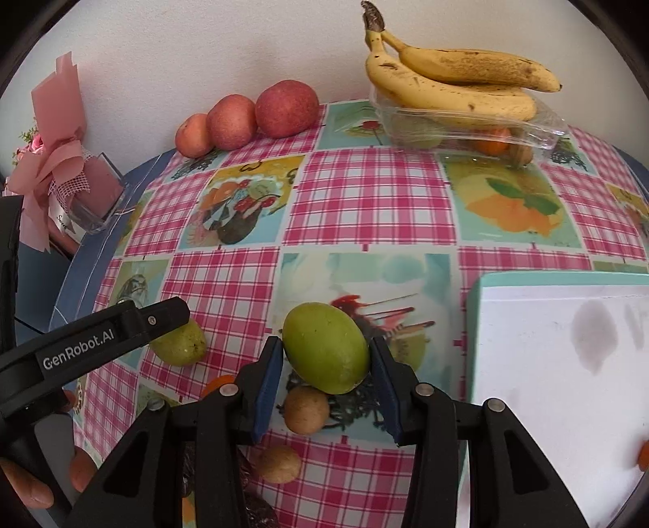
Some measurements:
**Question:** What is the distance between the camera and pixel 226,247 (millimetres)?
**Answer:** 195

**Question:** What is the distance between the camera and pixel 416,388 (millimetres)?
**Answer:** 73

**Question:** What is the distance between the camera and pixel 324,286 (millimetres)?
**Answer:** 158

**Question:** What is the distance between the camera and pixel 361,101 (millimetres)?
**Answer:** 270

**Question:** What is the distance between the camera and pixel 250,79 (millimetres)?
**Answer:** 264

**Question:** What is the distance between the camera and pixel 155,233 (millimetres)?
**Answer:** 240

